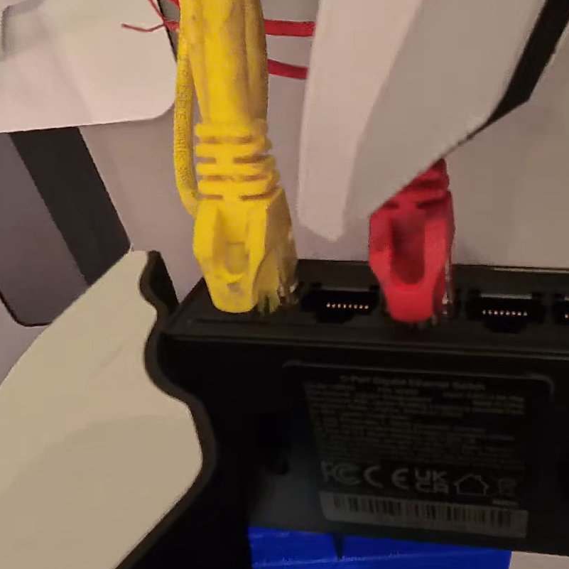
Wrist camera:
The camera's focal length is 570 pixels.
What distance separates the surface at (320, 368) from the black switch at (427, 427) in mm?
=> 21
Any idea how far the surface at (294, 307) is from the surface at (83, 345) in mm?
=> 33
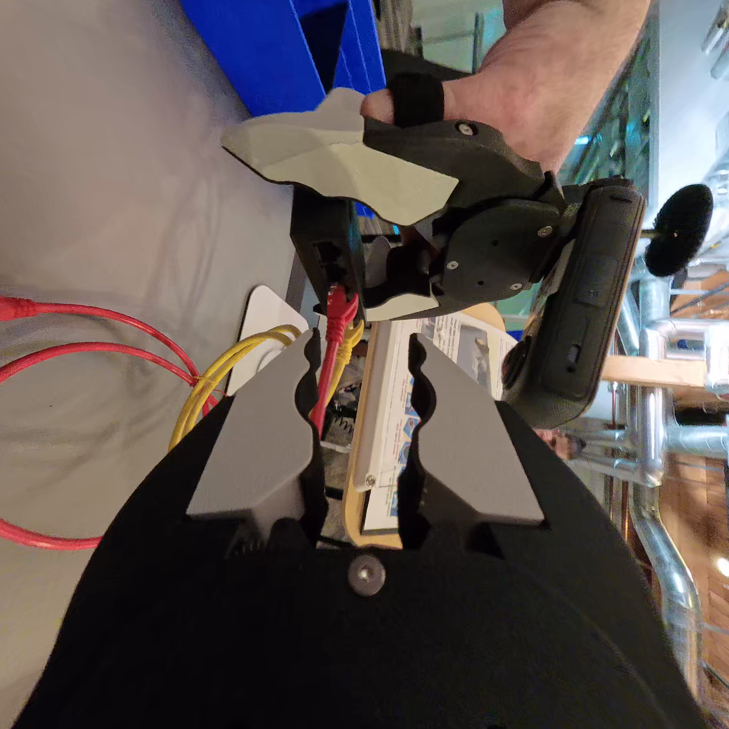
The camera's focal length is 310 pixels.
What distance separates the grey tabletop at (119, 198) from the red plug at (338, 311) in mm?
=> 204
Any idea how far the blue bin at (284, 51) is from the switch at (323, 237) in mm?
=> 261
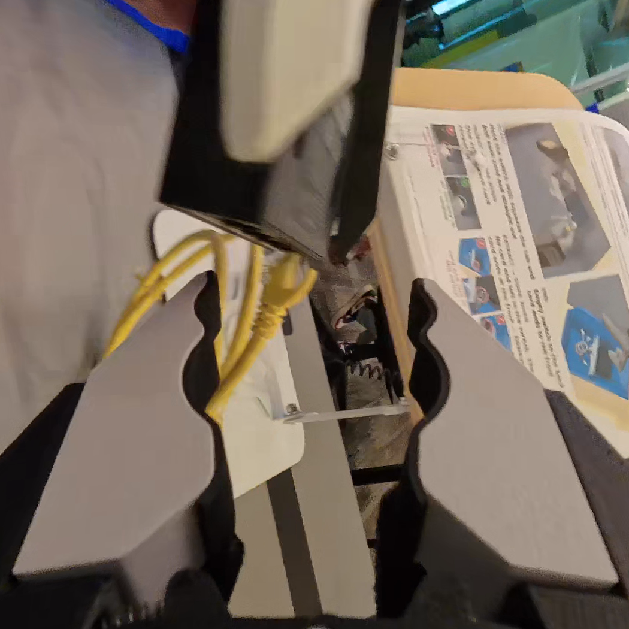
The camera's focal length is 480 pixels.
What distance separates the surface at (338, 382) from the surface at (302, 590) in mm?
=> 1667
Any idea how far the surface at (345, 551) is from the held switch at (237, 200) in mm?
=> 499
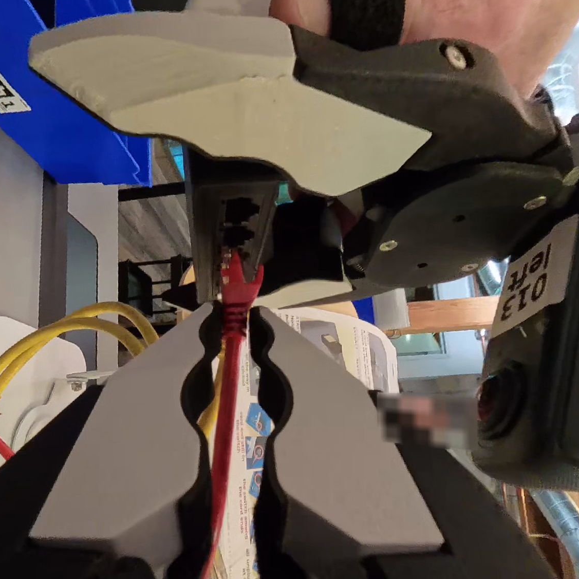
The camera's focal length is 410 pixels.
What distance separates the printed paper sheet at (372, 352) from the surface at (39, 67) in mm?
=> 460
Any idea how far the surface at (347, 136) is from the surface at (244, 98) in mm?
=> 28
